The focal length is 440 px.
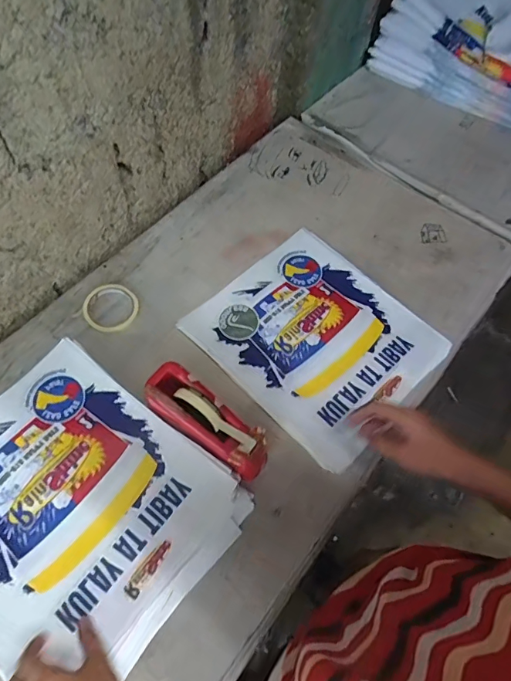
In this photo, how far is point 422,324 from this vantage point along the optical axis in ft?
2.65

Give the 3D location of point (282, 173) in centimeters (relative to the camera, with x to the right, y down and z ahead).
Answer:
(6.1, -38.1, 101.6)

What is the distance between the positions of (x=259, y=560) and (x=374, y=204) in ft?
2.38

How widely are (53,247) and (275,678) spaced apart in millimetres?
741

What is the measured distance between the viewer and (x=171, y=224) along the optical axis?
92.1 centimetres

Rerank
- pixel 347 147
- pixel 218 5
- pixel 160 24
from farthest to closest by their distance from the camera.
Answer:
pixel 347 147 > pixel 218 5 > pixel 160 24

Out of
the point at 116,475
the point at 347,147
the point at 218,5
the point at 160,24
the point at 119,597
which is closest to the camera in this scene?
the point at 119,597

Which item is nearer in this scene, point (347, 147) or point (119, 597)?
point (119, 597)

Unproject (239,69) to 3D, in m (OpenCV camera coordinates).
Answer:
(-0.034, -0.585, 0.959)

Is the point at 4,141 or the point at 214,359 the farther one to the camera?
the point at 214,359

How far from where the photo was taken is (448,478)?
52.1cm

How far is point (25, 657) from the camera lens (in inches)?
19.19

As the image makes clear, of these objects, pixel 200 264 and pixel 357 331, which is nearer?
pixel 357 331

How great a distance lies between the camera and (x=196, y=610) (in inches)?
23.44

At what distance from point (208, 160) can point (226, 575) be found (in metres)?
0.85

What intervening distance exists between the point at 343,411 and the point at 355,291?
0.805 ft

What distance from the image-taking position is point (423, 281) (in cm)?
85.7

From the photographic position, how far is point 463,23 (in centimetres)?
106.4

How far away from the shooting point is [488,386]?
5.129 ft

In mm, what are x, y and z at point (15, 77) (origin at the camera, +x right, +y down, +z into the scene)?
(-308, -338, 572)

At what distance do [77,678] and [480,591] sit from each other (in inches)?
15.94

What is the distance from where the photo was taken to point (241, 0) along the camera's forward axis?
0.85 metres

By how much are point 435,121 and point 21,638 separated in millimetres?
1347
